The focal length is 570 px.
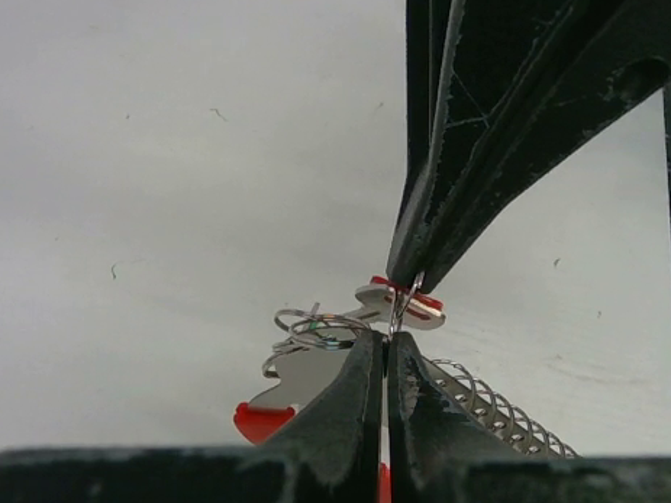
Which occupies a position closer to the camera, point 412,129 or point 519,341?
point 412,129

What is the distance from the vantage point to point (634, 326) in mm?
298

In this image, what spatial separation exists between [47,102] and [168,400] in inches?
9.44

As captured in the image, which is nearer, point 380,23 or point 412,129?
point 412,129

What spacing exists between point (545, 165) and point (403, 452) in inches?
2.49

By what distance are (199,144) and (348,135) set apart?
9.7cm

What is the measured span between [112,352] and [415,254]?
0.670ft

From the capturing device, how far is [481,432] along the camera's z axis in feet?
0.26

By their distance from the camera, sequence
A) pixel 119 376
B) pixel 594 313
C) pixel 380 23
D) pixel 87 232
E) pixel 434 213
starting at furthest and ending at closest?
pixel 380 23 > pixel 87 232 > pixel 594 313 > pixel 119 376 > pixel 434 213

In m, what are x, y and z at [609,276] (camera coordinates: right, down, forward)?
(0.162, 0.014, 0.319)

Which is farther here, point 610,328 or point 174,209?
point 174,209

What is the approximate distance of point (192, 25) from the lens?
0.46 metres

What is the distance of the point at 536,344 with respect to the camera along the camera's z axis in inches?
11.44

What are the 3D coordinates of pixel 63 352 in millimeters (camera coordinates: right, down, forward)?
(-131, 49, 286)

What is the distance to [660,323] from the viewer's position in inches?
11.78

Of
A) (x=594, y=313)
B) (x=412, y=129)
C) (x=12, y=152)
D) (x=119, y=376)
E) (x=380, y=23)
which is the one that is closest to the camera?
(x=412, y=129)

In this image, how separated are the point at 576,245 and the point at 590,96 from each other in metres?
0.26

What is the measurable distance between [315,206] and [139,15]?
24.1 centimetres

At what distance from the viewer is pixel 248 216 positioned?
340mm

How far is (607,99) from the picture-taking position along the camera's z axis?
0.303ft

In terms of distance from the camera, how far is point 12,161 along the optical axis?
0.36 meters

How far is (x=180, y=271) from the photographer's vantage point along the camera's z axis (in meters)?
0.32

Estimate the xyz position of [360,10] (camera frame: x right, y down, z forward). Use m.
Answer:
(0.021, -0.201, 0.478)
